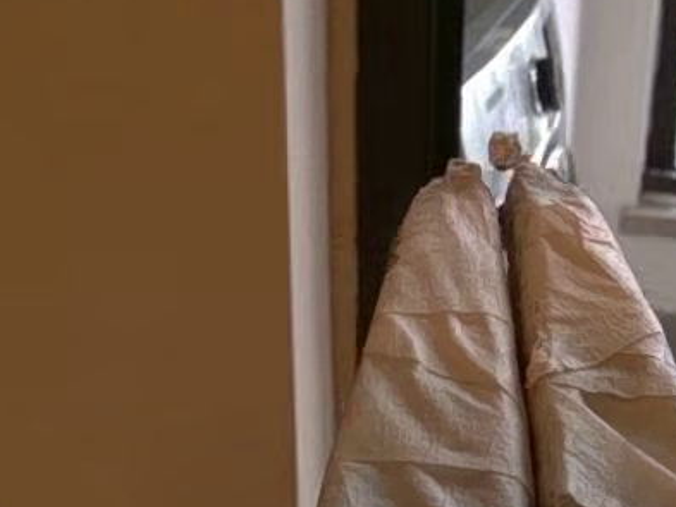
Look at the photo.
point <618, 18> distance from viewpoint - 2.17 m
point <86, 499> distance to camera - 0.59 m
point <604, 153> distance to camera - 2.31 m
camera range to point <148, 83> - 0.47 m
